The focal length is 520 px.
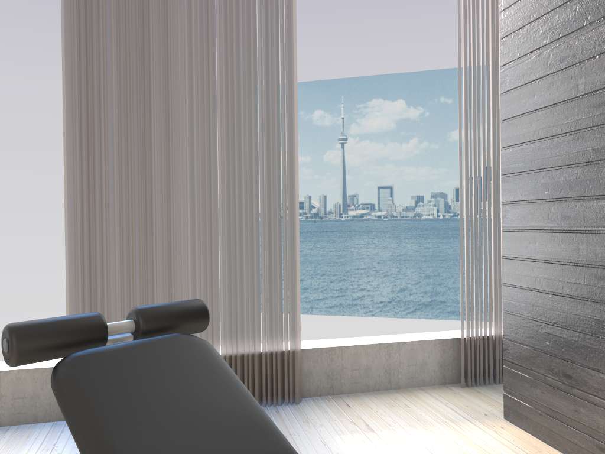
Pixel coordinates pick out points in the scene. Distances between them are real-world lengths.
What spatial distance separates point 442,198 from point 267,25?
1153 inches

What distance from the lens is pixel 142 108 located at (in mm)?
2505

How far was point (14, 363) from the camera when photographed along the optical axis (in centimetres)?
97

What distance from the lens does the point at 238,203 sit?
8.62 feet

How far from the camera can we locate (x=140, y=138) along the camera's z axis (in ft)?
8.21

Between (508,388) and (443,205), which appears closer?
(508,388)

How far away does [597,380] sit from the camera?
1903mm

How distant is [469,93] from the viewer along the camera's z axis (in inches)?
115

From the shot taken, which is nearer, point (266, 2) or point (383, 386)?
point (266, 2)

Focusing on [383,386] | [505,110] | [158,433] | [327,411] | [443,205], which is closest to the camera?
[158,433]

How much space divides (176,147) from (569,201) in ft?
5.76

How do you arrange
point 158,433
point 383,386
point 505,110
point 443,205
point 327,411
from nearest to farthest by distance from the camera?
point 158,433 → point 505,110 → point 327,411 → point 383,386 → point 443,205

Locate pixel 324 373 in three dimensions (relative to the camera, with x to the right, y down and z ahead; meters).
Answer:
(0.12, 0.78, 2.81)

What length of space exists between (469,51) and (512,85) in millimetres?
658

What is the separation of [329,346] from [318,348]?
72 mm

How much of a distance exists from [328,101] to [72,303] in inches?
1233

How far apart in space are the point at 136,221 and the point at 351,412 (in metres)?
1.39

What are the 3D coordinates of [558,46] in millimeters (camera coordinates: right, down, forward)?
(1012, -713, 2070)

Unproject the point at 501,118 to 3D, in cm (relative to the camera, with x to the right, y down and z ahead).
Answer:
(93, -50, 243)

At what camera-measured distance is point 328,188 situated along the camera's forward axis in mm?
32654

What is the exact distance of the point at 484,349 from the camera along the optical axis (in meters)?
3.00

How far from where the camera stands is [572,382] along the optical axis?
2.03m

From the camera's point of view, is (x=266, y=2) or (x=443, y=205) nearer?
(x=266, y=2)
